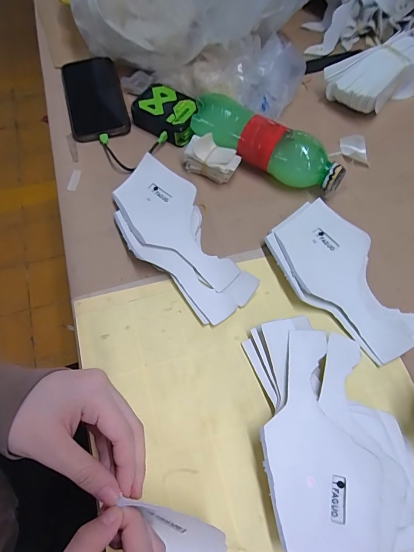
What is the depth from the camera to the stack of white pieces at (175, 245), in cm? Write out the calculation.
Edge pixels: (125, 181), (247, 303)
Real size parallel to the image plane ≈ 20.2 cm
Size in the image = √((247 − 125)² + (303 − 181)²) = 173 px
Focal length ≈ 330 px
Distance from the camera = focal length × real size ÷ size in the image = 330 × 20.2 ÷ 173 = 38.5 cm
